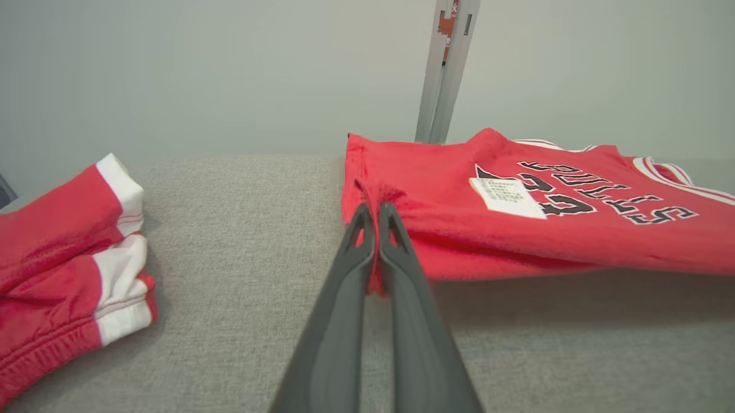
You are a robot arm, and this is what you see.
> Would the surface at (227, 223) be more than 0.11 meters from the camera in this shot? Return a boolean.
true
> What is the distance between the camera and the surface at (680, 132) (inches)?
27.5
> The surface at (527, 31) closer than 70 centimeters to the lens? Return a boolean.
true
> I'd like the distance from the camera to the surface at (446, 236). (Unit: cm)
13.1
